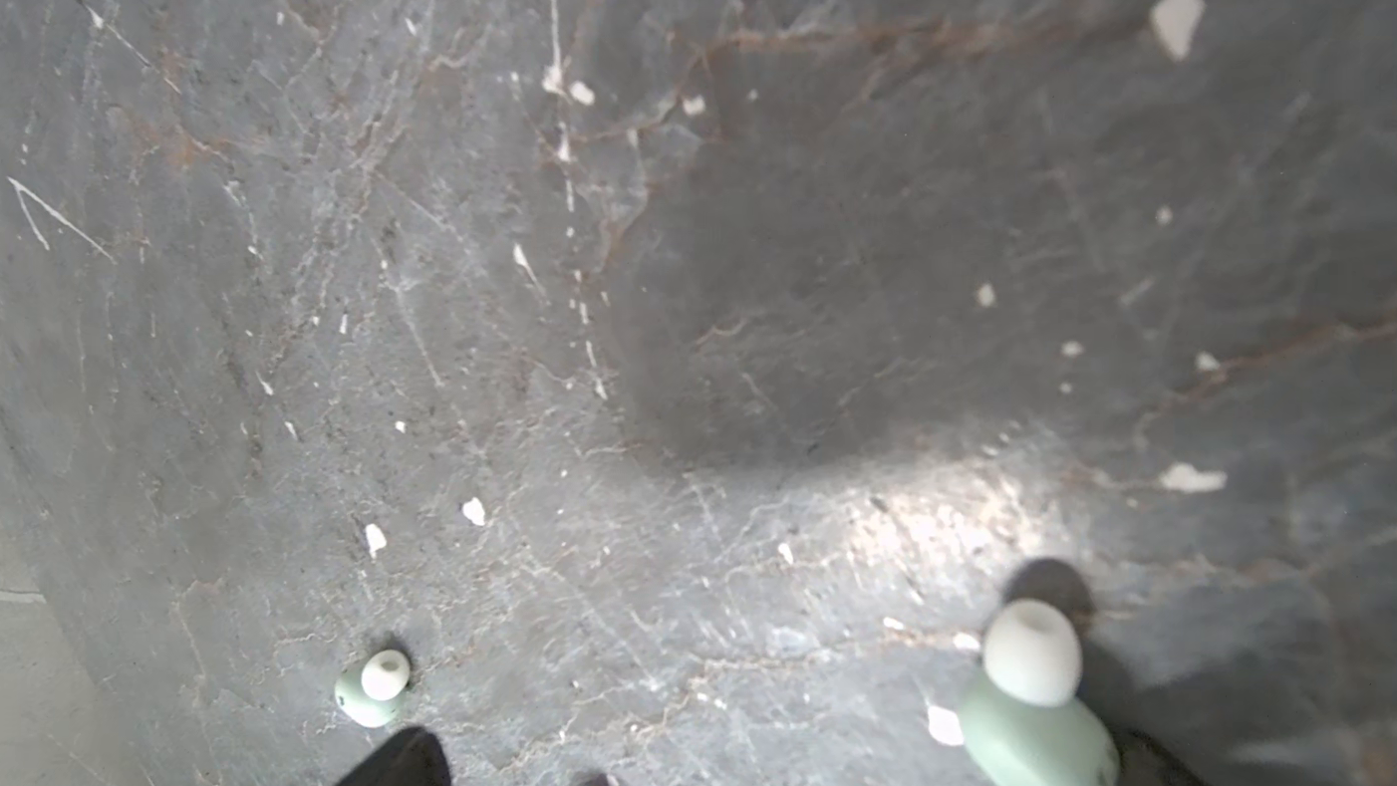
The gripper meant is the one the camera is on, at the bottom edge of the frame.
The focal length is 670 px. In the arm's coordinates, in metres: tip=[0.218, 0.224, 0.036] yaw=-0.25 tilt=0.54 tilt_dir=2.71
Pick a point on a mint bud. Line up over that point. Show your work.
Mint bud: at (1035, 753)
Where the gripper would land: (847, 644)
Error right in the picture ≈ 0.033 m
Error up in the picture ≈ 0.007 m, after correcting for the viewing angle (in raw pixels, the point is below the landing spot)
Picture right, in the arm's axes = (cos(yaw), sin(yaw)) = (cos(-0.25), sin(-0.25)) = (0.969, -0.247)
Picture up, in the arm's axes = (-sin(yaw), cos(yaw)) = (0.247, 0.969)
Move = error right × picture right + error up × picture up = 0.033 × (0.969, -0.247) + 0.007 × (0.247, 0.969) = (0.034, -0.001) m
Target = tip + move = (0.218, 0.224) + (0.034, -0.001) = (0.252, 0.223) m
Length of the move = √(0.034² + (-0.001)²) = 0.034 m
Lined up before moving (within 0.02 m)? 0.034 ≥ 0.02, so no
